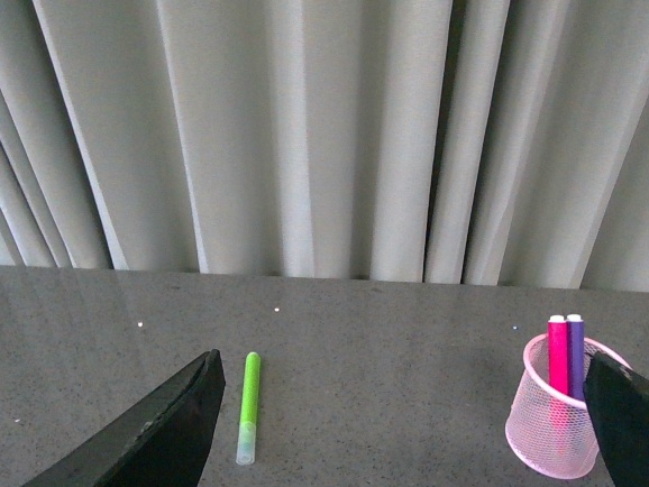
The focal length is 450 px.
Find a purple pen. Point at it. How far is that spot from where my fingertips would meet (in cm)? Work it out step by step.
Where the fingertips would meet: pixel (398, 369), depth ≈ 10.2 cm
Purple pen: pixel (575, 324), depth ≈ 35.4 cm
Ahead = object depth − fingertip depth = 35.4 − 10.2 = 25.2 cm
Right of the fingertips ≈ 16.3 cm
Down from the fingertips ≈ 1.8 cm
Total distance = √(ahead² + right² + down²) = √(25.2² + 16.3² + 1.8²) = 30.1 cm
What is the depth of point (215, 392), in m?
0.096
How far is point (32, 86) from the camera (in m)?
0.513
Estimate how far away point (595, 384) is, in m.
0.096
